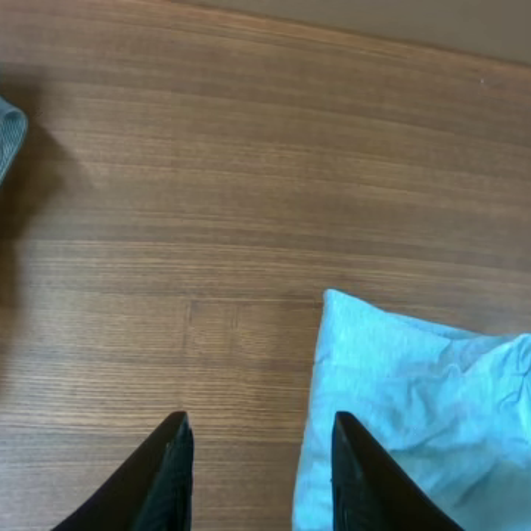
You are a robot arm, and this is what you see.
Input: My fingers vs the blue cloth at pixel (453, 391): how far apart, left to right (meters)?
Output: Right by 0.13 m
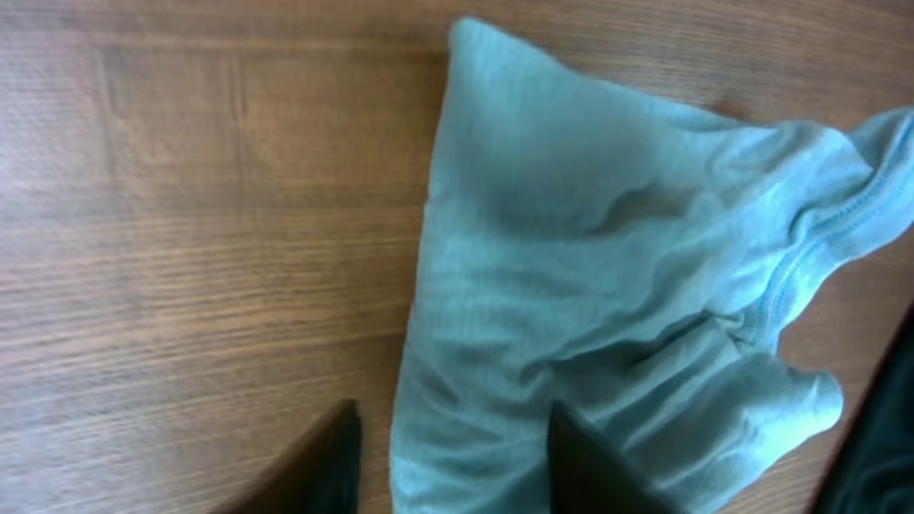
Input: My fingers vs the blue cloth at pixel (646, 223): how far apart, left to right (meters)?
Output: Right by 0.07 m
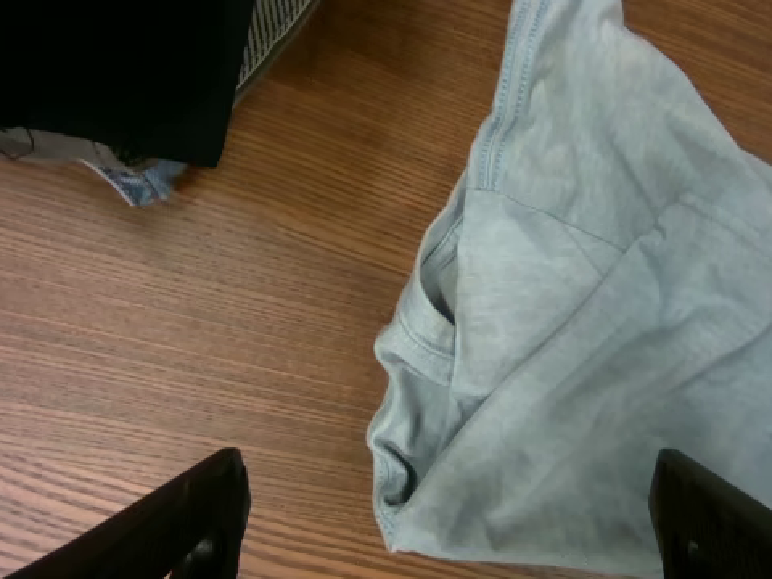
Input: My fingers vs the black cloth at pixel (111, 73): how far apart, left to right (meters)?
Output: Left by 0.07 m
